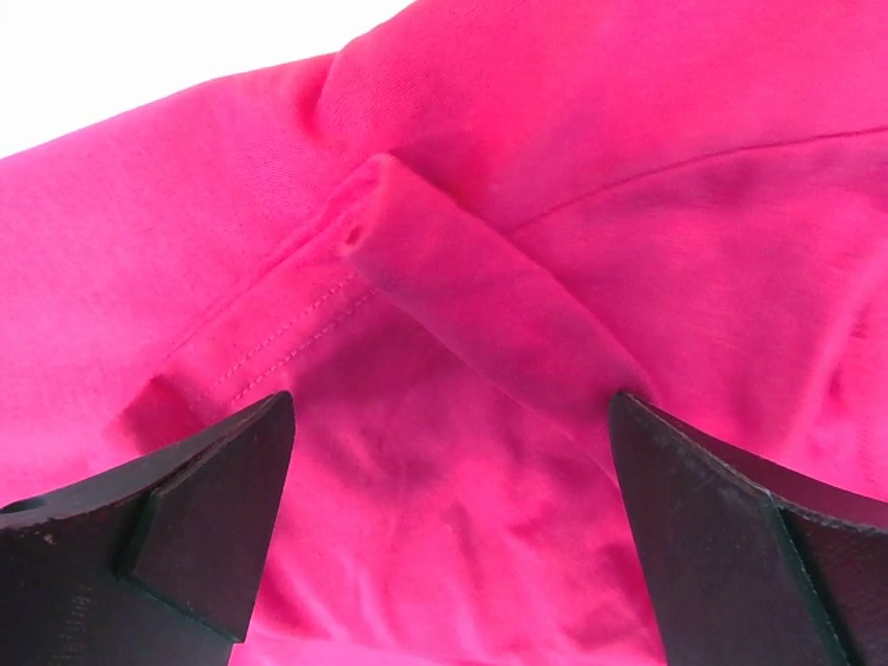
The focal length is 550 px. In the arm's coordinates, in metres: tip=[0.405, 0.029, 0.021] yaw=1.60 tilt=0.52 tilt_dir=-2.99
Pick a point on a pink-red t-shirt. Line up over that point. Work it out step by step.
Pink-red t-shirt: at (494, 215)
Spot straight below the gripper: (450, 402)
Gap right in the picture ≈ 0.012 m
Gap up in the picture ≈ 0.052 m
Picture right, in the arm's axes = (cos(yaw), sin(yaw)) = (cos(1.60), sin(1.60)) = (-0.029, 1.000)
Picture up, in the arm's axes = (-sin(yaw), cos(yaw)) = (-1.000, -0.029)
Move = gap right · picture right + gap up · picture up = 0.012 · (-0.029, 1.000) + 0.052 · (-1.000, -0.029) = (-0.052, 0.010) m
Goal = tip + move = (0.405, 0.029) + (-0.052, 0.010) = (0.353, 0.039) m
Length of the move = √((-0.052)² + 0.010²) = 0.053 m
Lined up before the move (within 0.02 m)? 0.053 ≥ 0.02, so no
